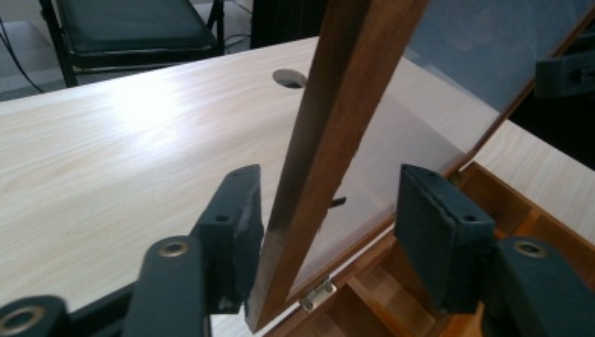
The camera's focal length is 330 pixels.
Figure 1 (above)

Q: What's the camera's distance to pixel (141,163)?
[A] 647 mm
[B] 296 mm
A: [B]
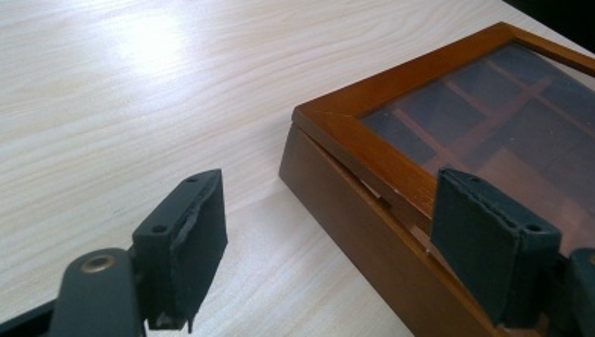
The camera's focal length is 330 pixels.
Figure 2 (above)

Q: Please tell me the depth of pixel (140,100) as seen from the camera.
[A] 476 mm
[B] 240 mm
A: [B]
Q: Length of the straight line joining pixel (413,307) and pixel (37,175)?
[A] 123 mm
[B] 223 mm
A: [B]
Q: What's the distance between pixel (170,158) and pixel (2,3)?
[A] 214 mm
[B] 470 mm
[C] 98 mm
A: [A]
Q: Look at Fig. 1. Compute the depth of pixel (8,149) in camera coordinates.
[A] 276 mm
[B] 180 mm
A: [A]
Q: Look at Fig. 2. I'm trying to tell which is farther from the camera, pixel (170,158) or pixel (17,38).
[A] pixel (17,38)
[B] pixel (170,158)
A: [A]
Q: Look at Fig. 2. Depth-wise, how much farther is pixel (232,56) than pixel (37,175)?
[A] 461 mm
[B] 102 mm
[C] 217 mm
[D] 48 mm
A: [B]
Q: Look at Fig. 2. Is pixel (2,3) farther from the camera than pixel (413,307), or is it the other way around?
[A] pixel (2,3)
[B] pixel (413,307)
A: [A]
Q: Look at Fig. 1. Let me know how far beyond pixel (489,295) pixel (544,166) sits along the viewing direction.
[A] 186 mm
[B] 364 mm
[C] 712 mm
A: [B]
